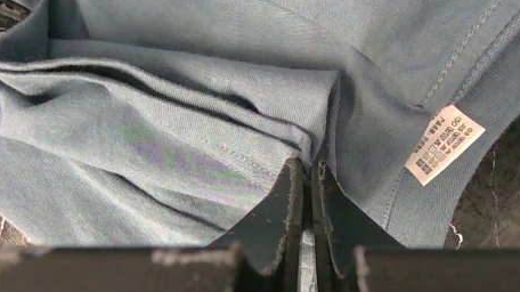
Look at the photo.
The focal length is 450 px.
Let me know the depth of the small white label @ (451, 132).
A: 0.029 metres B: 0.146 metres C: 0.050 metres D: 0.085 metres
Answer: B
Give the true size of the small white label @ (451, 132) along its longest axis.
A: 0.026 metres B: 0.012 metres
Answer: A
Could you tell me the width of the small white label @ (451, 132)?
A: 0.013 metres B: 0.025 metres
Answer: A
